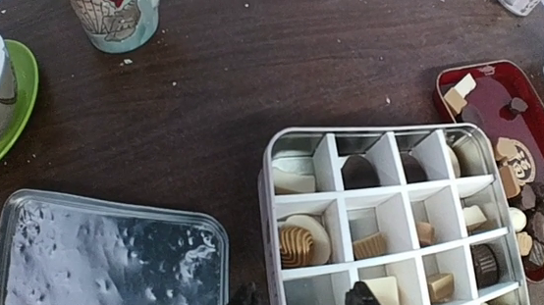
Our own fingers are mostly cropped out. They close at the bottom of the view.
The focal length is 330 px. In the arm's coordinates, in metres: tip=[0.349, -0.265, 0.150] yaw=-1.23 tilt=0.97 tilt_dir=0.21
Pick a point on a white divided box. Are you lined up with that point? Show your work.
White divided box: at (307, 294)
Going straight down, the gripper lands at: (272, 298)
Offset right in the picture ~ 0.030 m
Offset up in the picture ~ 0.003 m
Picture right, in the arm's axes = (cos(yaw), sin(yaw)) = (cos(-1.23), sin(-1.23)) = (0.334, -0.942)
Picture up, in the arm's axes = (-sin(yaw), cos(yaw)) = (0.942, 0.334)
Move = offset right * picture right + offset up * picture up = 0.030 * (0.334, -0.942) + 0.003 * (0.942, 0.334) = (0.013, -0.027) m
New position = tip + move = (0.349, -0.265) + (0.013, -0.027) = (0.362, -0.292) m
Length of the move = sqrt(0.013**2 + (-0.027)**2) = 0.030 m
Lined up (within 0.02 m)? 0.030 >= 0.02, so no
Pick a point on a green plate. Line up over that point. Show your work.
Green plate: at (27, 69)
Going straight down, the gripper lands at: (272, 298)
Offset right in the picture ~ -0.242 m
Offset up in the picture ~ 0.160 m
Picture right, in the arm's axes = (cos(yaw), sin(yaw)) = (cos(-1.23), sin(-1.23)) = (0.334, -0.942)
Picture up, in the arm's axes = (-sin(yaw), cos(yaw)) = (0.942, 0.334)
Move = offset right * picture right + offset up * picture up = -0.242 * (0.334, -0.942) + 0.160 * (0.942, 0.334) = (0.070, 0.281) m
New position = tip + move = (0.349, -0.265) + (0.070, 0.281) = (0.419, 0.016) m
Length of the move = sqrt(0.070**2 + 0.281**2) = 0.290 m
Already lined up (within 0.02 m)? 0.290 >= 0.02, so no
